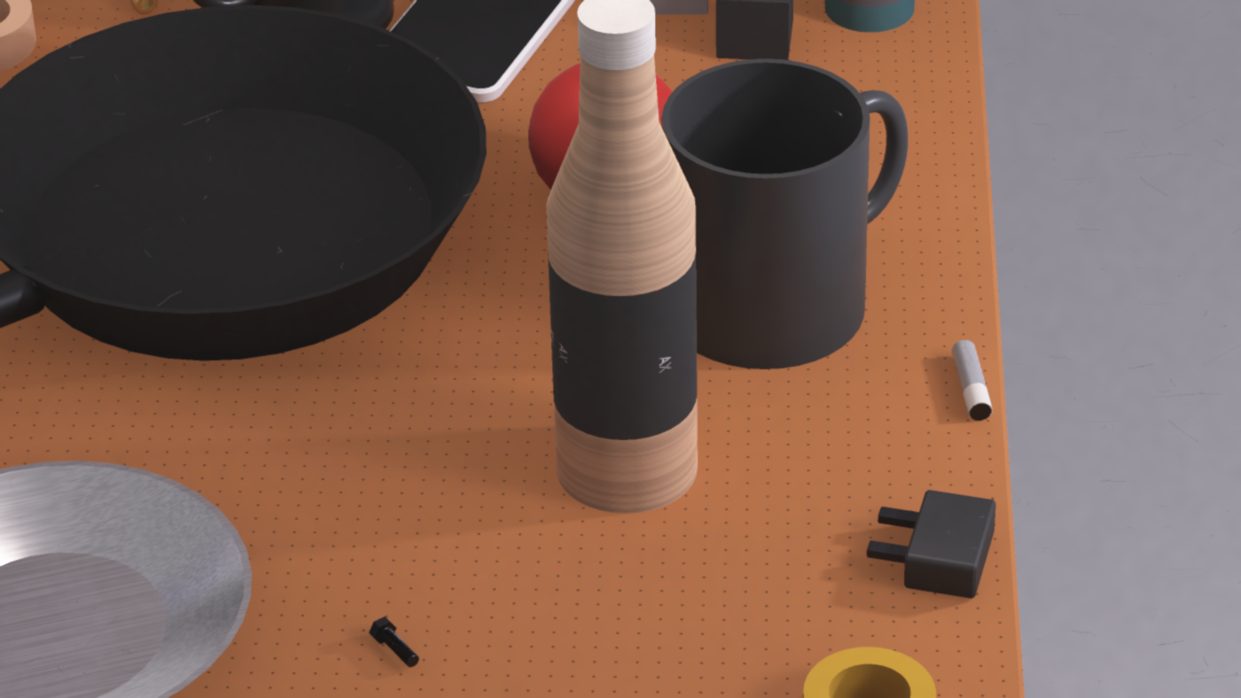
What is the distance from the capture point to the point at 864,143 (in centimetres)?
166.7

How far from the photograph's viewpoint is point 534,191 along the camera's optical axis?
1814mm

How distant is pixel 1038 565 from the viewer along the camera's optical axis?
272.6 cm

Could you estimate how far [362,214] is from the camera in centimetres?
179.6

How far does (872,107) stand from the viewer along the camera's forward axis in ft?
5.620

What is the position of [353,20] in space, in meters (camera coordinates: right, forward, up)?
(-0.127, 1.848, 0.156)

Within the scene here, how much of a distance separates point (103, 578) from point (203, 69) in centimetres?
34.5

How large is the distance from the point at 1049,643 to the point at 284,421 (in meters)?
1.085

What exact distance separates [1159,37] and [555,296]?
173.8cm

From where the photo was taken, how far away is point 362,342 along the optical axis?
1.728 meters

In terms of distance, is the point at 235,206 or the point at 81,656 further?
the point at 235,206

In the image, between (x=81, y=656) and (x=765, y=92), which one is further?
(x=765, y=92)

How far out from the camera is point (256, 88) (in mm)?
1863

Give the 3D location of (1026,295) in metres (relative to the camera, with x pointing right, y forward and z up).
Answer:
(0.308, 2.969, 0.041)

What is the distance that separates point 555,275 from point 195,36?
353 mm

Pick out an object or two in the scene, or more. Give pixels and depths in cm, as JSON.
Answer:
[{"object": "pan", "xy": [229, 179], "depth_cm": 181.9}, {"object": "mug", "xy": [785, 224], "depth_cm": 165.9}]

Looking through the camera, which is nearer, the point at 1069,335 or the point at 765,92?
the point at 765,92

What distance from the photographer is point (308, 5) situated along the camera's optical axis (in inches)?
74.43
